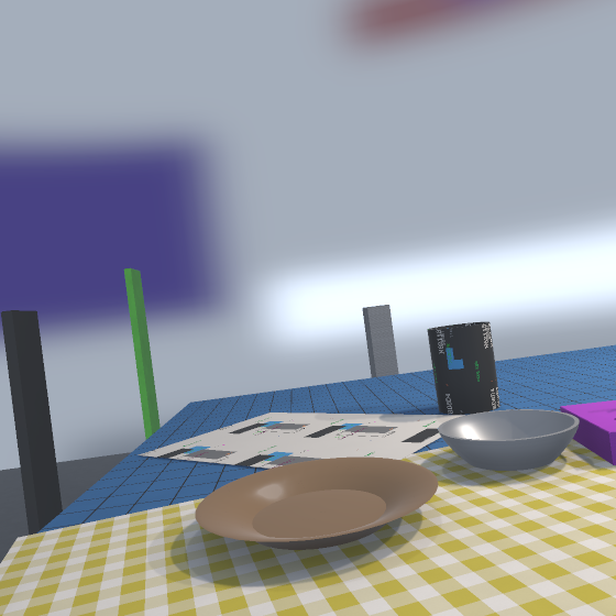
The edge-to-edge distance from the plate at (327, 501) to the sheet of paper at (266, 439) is 0.7 in.
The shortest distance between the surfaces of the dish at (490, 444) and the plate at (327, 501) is 1.6 in.
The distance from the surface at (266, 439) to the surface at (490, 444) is 11.0 in.
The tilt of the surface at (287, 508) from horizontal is 0°.
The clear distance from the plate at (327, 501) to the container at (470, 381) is 8.8 in.
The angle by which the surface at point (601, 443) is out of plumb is 0°.
